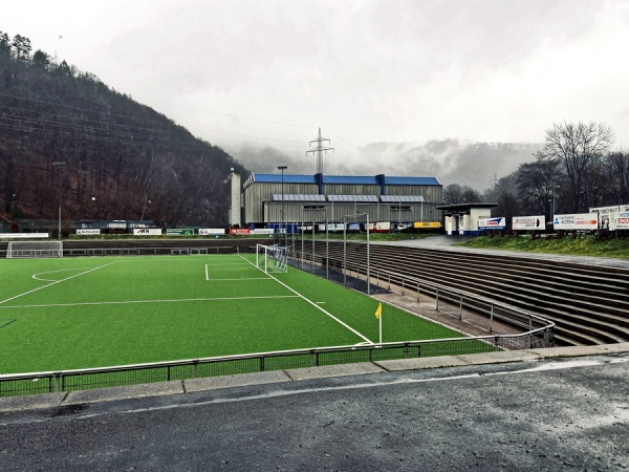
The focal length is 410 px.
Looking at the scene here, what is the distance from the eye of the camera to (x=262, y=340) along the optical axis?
44.3ft

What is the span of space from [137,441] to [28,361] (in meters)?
8.23

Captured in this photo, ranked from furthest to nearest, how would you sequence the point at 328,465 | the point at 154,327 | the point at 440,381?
1. the point at 154,327
2. the point at 440,381
3. the point at 328,465

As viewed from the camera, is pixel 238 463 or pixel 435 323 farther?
pixel 435 323

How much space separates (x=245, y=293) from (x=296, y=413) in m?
18.1

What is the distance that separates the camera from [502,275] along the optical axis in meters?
20.5

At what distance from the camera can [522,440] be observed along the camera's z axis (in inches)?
211

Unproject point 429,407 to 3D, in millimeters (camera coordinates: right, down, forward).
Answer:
(1759, 2627, 6320)

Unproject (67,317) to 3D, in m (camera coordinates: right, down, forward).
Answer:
(-10.25, 3.37, 17.12)

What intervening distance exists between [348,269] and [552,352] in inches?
1065

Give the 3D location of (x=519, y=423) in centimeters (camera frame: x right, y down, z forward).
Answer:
(289, 264, 581)

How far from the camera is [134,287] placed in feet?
84.7

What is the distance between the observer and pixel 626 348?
928 centimetres

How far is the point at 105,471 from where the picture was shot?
466 cm

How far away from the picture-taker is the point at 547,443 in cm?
529

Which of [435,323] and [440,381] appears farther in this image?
[435,323]

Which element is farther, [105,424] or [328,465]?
[105,424]

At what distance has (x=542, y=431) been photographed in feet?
18.3

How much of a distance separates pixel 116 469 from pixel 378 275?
25.4m

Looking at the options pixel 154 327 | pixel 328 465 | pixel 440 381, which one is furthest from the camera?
pixel 154 327

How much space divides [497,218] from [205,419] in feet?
121

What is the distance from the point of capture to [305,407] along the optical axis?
6293mm

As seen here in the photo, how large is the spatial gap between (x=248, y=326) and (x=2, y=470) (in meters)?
11.0
